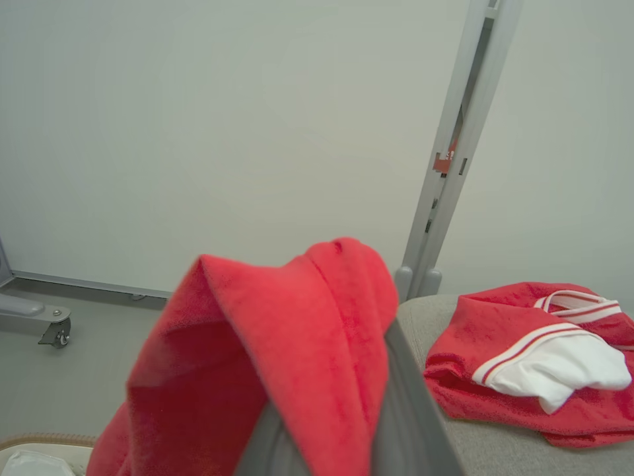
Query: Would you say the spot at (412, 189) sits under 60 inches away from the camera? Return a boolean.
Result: true
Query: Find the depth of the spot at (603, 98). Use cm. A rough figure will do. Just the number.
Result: 55
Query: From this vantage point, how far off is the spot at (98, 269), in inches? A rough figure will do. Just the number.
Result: 31
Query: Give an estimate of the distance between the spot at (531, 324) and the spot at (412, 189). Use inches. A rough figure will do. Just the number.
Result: 16
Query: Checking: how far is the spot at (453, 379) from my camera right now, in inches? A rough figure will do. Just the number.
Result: 12
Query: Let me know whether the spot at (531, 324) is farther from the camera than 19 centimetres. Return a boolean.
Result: true
